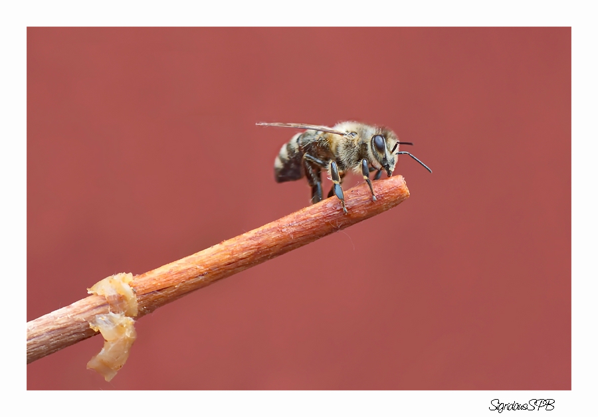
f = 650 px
From where the camera stands, is point (118, 336) or point (296, 158) closer?
[A] point (118, 336)
[B] point (296, 158)
-> [A]
If I'm looking through this camera, how far away is the honey bee located at (337, 155)?
[A] 33 millimetres
[B] 71 millimetres
-> [B]
Taking depth into account, what's the distance between the honey bee located at (337, 155) and point (172, 283)?
[A] 14 millimetres
[B] 27 millimetres
-> [B]
Let me know whether point (172, 283) is farther from the camera than 22 millimetres.
[A] Yes
[B] No
-> [A]
Find the real distance, not the image one, between point (118, 336) and point (301, 224).
-> 17 millimetres
Less than 130 millimetres from the camera: is that where point (301, 224) is?
[A] Yes
[B] No
-> [A]
